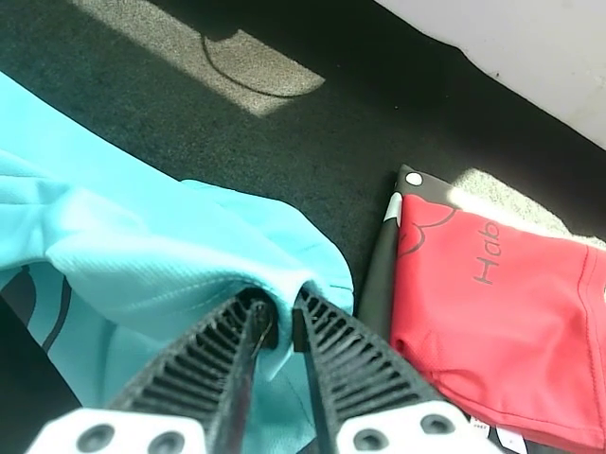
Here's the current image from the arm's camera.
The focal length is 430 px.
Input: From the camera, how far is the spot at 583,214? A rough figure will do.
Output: 40 cm.
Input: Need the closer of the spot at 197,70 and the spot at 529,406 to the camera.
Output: The spot at 529,406.
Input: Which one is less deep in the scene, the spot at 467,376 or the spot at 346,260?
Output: The spot at 467,376.
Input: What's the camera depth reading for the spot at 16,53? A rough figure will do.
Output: 26 cm.
